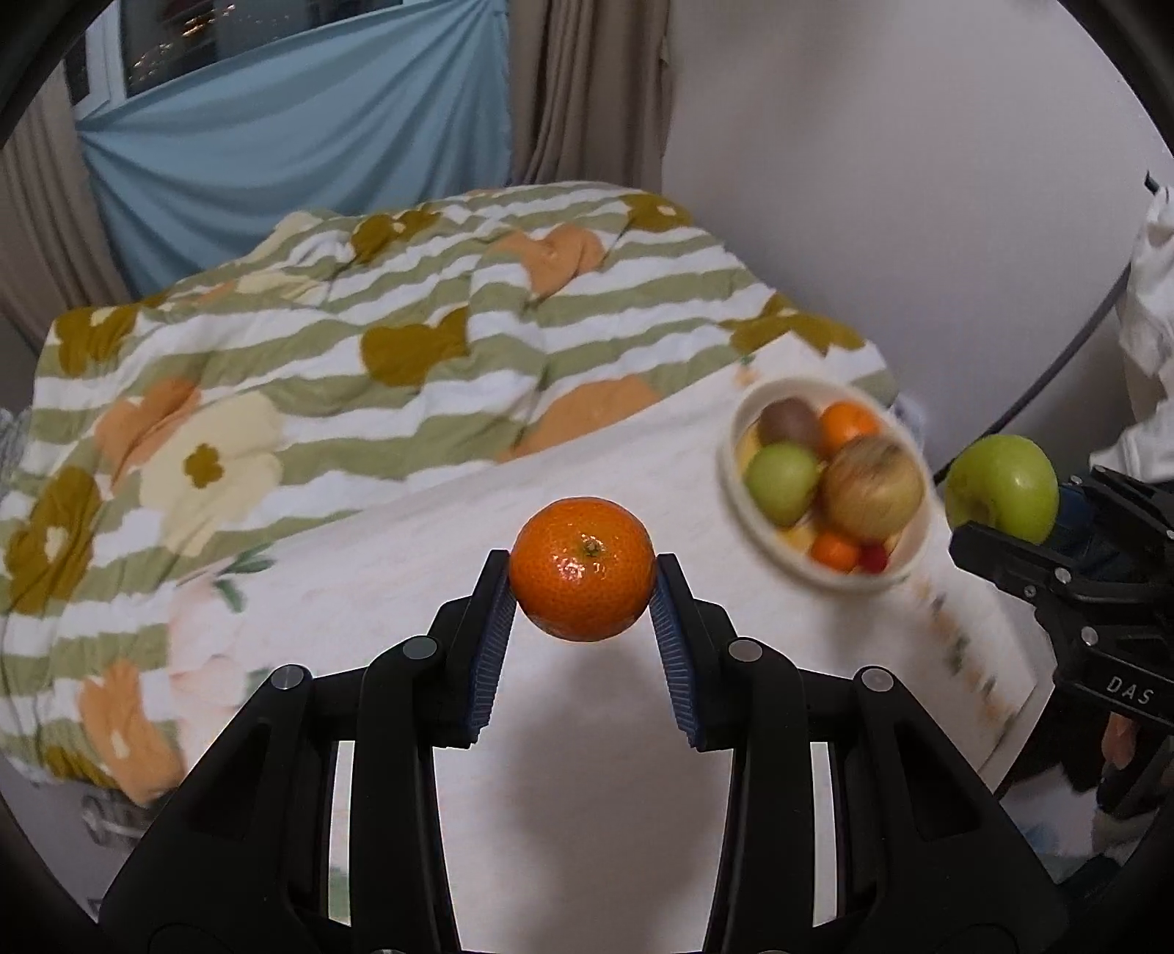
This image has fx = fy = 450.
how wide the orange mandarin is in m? about 0.035 m
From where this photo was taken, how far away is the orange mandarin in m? about 0.096 m
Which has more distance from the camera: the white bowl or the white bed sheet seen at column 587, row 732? the white bowl
